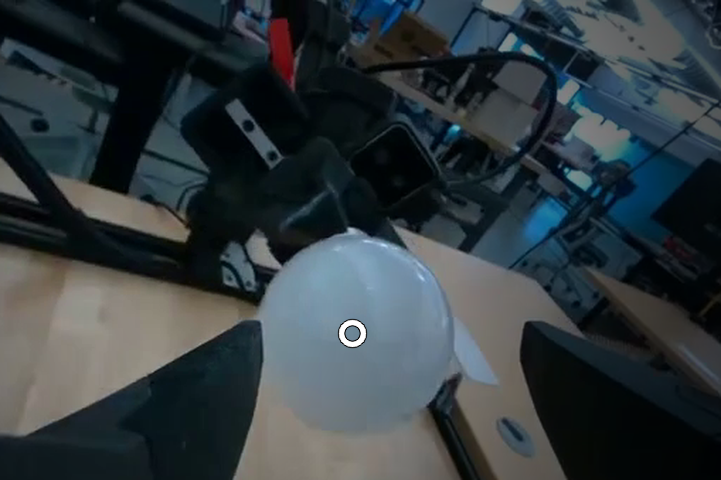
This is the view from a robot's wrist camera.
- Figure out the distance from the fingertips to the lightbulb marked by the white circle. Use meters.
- My estimate: 0.04 m.
